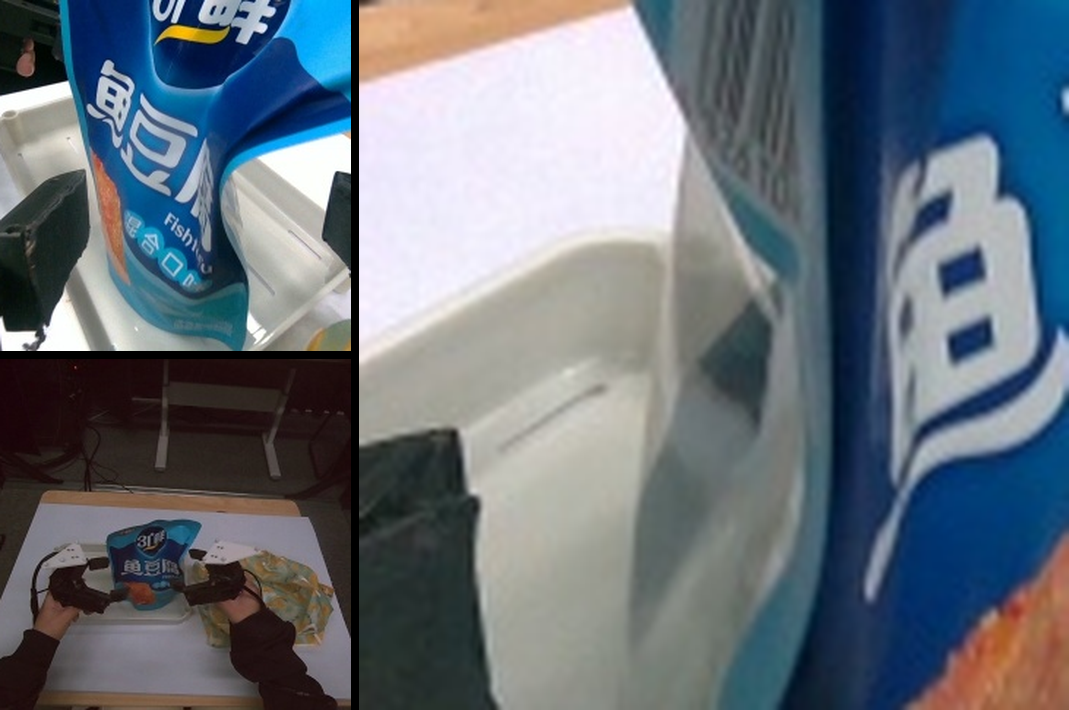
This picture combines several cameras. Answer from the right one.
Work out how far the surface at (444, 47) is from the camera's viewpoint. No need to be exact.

The camera is separated from the surface at (444, 47) by 51cm.

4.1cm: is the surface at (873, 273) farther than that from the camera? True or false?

True

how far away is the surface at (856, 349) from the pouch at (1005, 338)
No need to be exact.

Measured point to point, the pouch at (1005, 338) and the surface at (856, 349) are 3cm apart.

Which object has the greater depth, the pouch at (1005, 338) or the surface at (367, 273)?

Of the pouch at (1005, 338) and the surface at (367, 273), the one sitting further away is the surface at (367, 273).

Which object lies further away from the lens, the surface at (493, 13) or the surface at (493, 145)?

When the surface at (493, 13) and the surface at (493, 145) are compared by camera distance, the farther is the surface at (493, 13).

